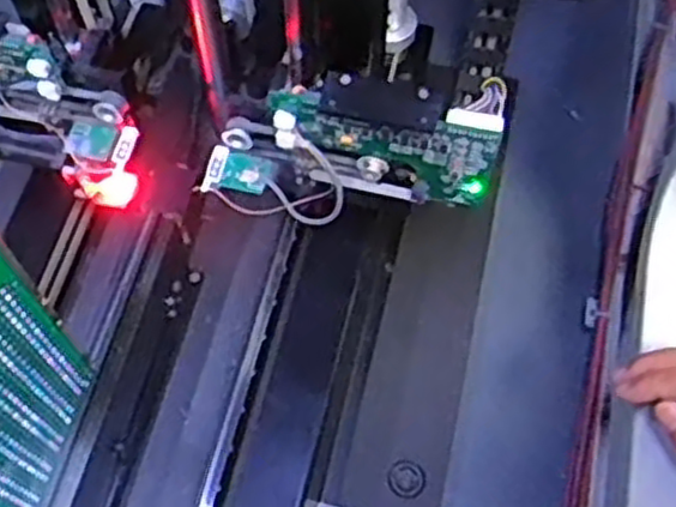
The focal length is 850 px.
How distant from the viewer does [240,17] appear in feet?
1.808

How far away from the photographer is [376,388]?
24.28 inches

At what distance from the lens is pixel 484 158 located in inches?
17.60

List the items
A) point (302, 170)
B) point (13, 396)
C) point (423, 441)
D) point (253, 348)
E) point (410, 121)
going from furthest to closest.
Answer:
1. point (423, 441)
2. point (253, 348)
3. point (302, 170)
4. point (410, 121)
5. point (13, 396)

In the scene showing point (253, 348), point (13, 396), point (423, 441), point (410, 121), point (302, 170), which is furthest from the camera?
point (423, 441)

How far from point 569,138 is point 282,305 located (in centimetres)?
31.7

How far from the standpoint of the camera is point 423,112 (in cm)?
42.8

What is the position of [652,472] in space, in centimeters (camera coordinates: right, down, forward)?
(18.2, 12.7, 50.6)

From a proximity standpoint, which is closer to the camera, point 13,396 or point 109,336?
point 13,396

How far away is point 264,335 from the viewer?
0.556 meters

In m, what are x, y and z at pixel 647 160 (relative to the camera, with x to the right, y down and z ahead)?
(0.249, -0.075, 0.703)

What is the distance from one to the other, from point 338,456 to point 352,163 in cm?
21.9

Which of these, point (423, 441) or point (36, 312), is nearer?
point (36, 312)

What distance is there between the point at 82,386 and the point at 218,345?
0.126 metres

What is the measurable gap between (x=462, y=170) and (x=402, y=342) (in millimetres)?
206

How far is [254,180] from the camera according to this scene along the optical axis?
481mm

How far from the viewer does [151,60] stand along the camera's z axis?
637mm

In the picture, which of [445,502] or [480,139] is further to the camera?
[445,502]

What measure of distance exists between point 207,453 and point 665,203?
0.332m

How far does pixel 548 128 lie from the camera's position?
2.373 ft

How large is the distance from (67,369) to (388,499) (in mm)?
261

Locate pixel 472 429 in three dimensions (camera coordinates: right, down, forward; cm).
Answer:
(9.6, 12.6, 61.6)

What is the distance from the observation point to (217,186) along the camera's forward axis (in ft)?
1.595
